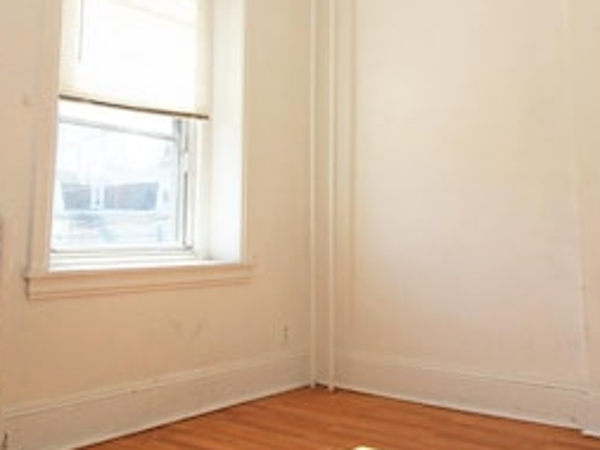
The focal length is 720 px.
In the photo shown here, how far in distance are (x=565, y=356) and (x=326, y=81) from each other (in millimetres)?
2021

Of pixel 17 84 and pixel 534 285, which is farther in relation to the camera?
pixel 534 285

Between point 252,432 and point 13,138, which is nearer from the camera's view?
point 13,138

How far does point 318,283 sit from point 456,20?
1.70 meters

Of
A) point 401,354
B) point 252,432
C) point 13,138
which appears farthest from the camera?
point 401,354

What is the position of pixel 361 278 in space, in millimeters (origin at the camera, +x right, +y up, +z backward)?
(352, -291, -4170)

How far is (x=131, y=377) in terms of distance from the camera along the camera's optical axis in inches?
127

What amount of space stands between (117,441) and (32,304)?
2.29 feet

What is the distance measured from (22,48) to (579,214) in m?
2.56

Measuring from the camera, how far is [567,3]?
3.37 m

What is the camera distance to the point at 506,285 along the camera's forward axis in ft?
11.9

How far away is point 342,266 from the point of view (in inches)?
166

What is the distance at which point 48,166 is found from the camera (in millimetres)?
2833

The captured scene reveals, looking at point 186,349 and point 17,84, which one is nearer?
point 17,84

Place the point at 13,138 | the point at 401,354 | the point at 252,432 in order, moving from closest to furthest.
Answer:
the point at 13,138
the point at 252,432
the point at 401,354

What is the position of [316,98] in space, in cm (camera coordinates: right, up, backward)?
(10, 78, -431)

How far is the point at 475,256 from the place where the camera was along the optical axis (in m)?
3.73

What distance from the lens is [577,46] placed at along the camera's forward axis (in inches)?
132

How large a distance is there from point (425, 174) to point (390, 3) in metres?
1.03

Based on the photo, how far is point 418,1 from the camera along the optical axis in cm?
396

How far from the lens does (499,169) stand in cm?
366

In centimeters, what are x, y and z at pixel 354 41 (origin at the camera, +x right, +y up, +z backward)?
(33, 111, -422)

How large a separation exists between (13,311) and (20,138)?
663 mm
